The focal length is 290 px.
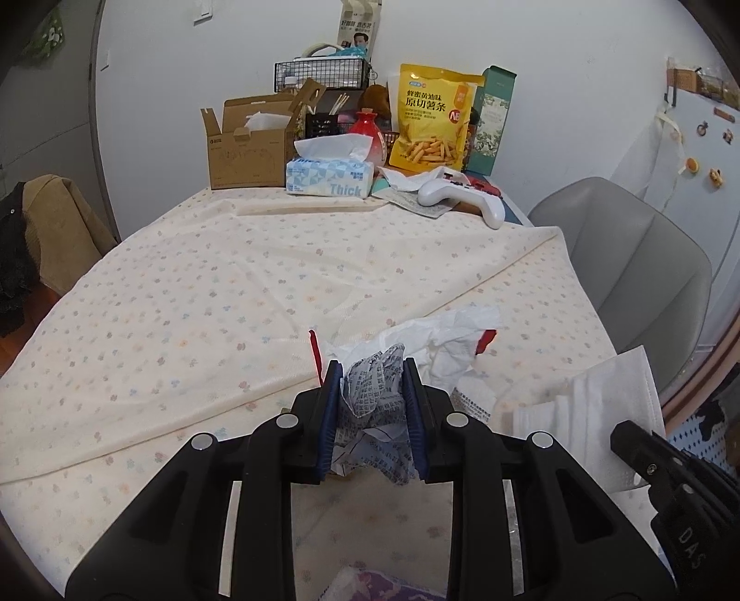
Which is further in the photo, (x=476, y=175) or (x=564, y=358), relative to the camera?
(x=476, y=175)

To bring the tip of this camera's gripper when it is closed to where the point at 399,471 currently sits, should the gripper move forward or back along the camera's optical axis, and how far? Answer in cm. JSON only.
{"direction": "back", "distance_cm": 2.5}

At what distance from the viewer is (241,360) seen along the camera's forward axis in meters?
0.197

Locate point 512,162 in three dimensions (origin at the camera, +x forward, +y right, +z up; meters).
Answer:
(0.791, 0.479, 0.450)

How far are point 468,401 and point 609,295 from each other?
53.3 centimetres

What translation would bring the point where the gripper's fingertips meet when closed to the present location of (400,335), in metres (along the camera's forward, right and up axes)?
(0.060, 0.021, 0.008)

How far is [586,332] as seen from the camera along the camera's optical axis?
263 millimetres

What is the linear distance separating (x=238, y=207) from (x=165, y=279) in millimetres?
161

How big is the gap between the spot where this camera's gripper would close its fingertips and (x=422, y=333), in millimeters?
63

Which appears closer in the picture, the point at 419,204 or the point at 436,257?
the point at 436,257

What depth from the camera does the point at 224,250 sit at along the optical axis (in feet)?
1.018

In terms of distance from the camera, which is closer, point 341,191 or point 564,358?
point 564,358

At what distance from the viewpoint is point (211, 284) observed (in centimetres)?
26.2

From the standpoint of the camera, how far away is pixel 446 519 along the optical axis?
0.125m

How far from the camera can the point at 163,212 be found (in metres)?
1.022

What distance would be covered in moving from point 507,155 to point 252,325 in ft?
3.034

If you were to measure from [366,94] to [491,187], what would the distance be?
18.04 inches

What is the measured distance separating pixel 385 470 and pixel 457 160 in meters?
0.732

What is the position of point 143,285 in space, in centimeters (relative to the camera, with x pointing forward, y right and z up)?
(24.8, -25.7, 1.2)

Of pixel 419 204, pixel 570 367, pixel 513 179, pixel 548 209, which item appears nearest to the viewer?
pixel 570 367

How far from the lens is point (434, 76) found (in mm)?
524

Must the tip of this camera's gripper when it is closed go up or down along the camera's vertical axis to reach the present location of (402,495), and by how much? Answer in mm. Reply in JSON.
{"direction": "down", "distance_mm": 83}

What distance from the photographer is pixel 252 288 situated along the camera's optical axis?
0.867 feet

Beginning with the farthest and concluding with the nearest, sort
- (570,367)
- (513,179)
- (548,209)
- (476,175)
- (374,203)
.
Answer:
(513,179) > (476,175) > (548,209) > (374,203) > (570,367)

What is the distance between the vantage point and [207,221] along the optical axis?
35.3cm

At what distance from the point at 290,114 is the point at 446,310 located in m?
0.429

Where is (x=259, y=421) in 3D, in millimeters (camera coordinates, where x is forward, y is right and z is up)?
(165, -73, -83)
